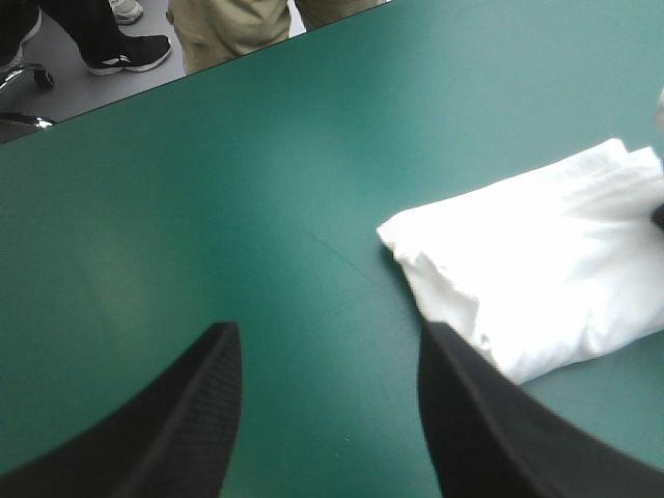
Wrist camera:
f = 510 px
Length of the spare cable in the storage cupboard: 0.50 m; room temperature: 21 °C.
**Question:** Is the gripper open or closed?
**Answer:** The gripper is open.

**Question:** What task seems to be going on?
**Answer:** Handling or folding cloth

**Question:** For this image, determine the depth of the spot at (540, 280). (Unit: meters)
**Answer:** ~0.425 m

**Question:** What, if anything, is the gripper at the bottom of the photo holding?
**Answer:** It isn't holding anything.

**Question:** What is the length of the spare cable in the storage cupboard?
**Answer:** 0.50 m

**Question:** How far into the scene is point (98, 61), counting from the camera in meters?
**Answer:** ~1.652 m

